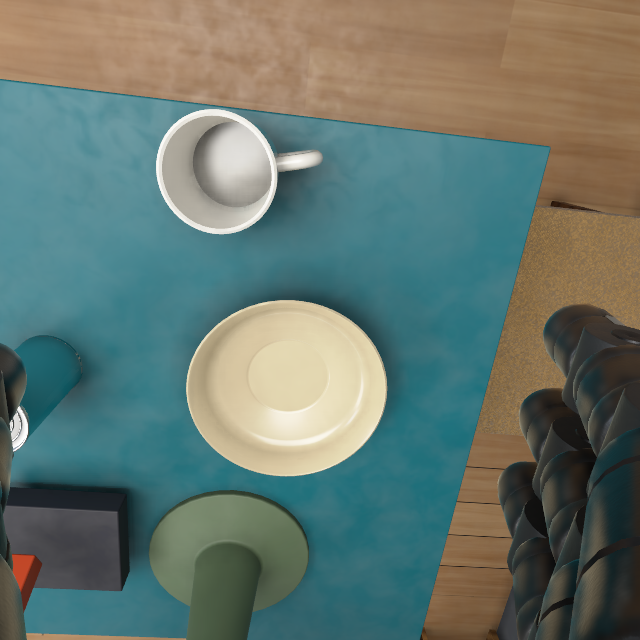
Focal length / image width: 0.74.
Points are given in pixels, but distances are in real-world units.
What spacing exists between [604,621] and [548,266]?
2.712ft

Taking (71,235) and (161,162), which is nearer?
(161,162)

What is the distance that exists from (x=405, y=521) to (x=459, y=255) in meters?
0.342

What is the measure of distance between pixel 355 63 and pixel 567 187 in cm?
61.7

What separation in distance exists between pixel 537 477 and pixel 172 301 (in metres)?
0.412

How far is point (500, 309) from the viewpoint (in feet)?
1.662

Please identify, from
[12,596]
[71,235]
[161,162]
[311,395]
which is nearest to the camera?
[12,596]

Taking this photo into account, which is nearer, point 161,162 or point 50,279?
point 161,162

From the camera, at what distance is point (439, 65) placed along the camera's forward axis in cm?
111.3

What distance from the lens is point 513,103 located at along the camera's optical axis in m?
1.150

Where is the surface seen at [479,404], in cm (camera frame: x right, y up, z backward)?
(18.2, -9.6, -54.8)

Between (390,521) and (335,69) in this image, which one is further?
(335,69)

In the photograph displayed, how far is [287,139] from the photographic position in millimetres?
437

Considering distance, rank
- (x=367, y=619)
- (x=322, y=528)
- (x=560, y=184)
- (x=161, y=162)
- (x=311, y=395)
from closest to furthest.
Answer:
(x=161, y=162)
(x=311, y=395)
(x=322, y=528)
(x=367, y=619)
(x=560, y=184)

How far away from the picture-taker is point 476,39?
109.8 cm

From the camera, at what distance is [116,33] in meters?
1.062

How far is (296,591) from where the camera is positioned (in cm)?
64.0

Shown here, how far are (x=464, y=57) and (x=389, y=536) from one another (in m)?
1.041

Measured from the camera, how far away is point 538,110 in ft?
3.800

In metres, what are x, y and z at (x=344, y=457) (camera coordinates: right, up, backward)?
(0.026, -0.146, -0.511)

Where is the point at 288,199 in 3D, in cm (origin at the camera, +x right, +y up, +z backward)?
(-3.0, 11.4, -45.6)

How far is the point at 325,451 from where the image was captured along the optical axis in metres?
0.525

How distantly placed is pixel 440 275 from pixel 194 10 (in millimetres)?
935
